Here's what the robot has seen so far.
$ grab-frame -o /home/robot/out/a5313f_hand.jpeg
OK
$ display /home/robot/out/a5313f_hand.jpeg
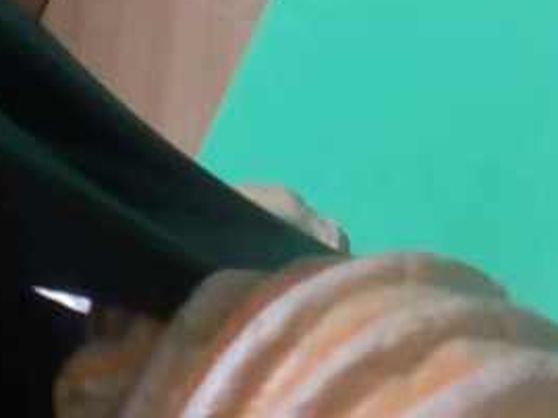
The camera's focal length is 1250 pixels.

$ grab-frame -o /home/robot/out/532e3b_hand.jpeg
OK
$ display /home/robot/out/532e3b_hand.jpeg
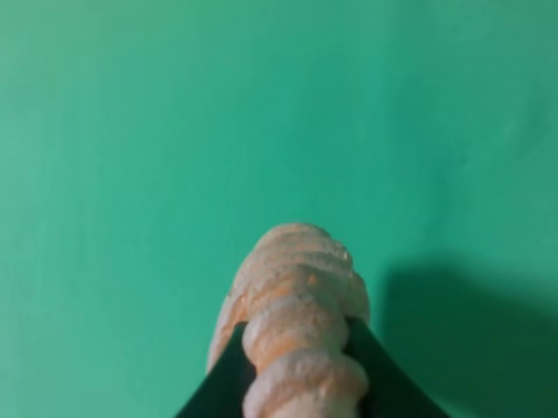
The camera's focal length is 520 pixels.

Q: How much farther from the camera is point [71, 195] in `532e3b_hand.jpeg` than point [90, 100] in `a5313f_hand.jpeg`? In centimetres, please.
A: 12.5 centimetres
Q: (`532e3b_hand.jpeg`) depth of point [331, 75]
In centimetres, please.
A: 23.1 centimetres
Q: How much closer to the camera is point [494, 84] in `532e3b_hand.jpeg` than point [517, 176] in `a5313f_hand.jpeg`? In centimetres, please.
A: 32.1 centimetres
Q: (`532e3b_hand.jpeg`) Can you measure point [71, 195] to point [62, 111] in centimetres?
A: 5.6 centimetres
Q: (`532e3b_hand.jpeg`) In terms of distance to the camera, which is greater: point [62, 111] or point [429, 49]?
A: Point [62, 111]
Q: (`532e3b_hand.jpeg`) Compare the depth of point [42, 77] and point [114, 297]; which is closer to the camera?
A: Point [114, 297]
